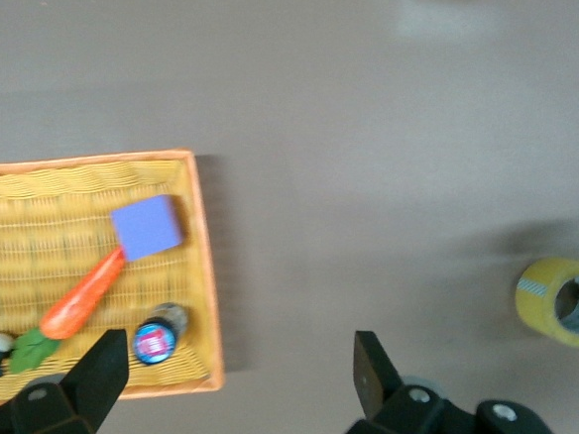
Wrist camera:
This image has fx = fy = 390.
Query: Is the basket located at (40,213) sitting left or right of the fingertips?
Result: Left.
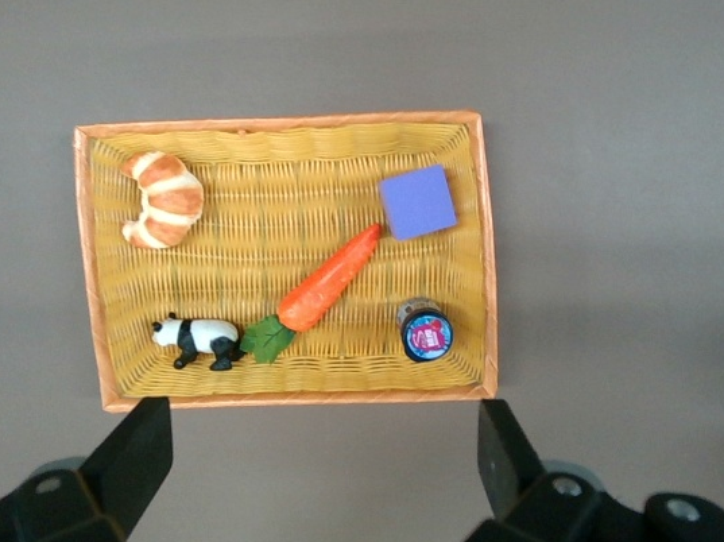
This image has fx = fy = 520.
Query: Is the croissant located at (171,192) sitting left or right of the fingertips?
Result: Left.
